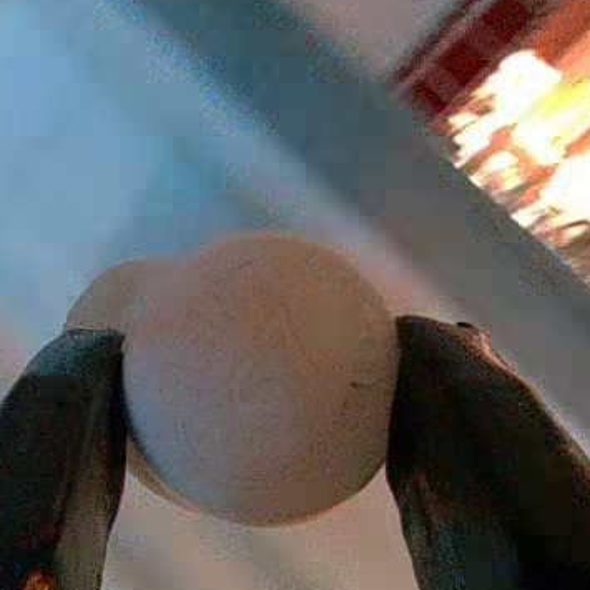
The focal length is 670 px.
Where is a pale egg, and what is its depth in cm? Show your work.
Pixel: (258, 373)
Edges: (212, 245), (282, 524)
Size in the image = sqrt((282 - 212)^2 + (524 - 245)^2) = 288 px
Actual size: about 3.7 cm
Distance = focal length * actual size / size in the image = 670 * 3.7 / 288 = 8.6 cm
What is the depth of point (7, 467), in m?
0.067
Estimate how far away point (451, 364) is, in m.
0.079
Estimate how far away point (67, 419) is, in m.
0.072
